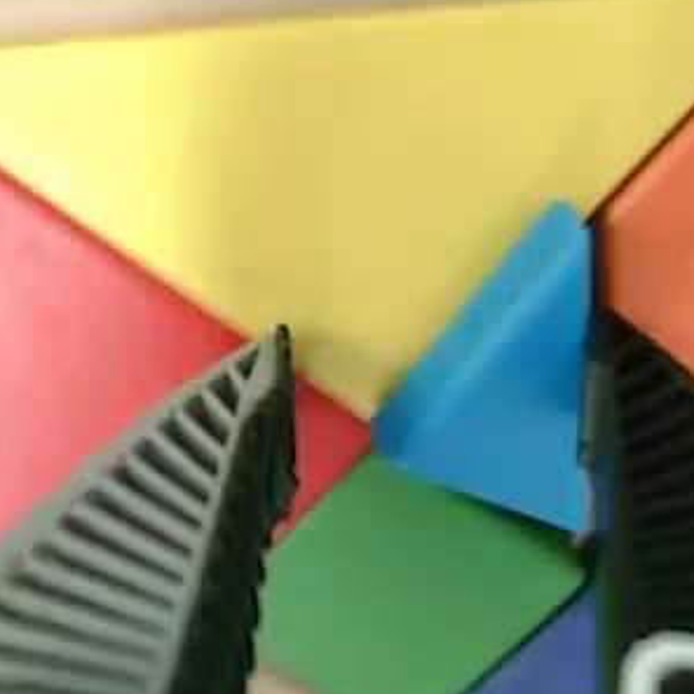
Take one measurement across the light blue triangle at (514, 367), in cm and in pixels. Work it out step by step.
True size ~ 1.9 cm
Endpoints: (412, 366), (585, 369)
Apparent size = sqrt((585 - 412)**2 + (369 - 366)**2) = 173 px
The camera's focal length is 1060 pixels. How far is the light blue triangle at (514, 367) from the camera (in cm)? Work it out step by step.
Distance = focal length * true size / apparent size = 1060 * 1.9 / 173 = 11.6 cm
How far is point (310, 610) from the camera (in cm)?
13.3
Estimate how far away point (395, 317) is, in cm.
11.8
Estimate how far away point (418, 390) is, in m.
0.118
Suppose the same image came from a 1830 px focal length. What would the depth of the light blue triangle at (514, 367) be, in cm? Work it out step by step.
Distance = focal length * true size / apparent size = 1830 * 1.9 / 173 = 20.1 cm
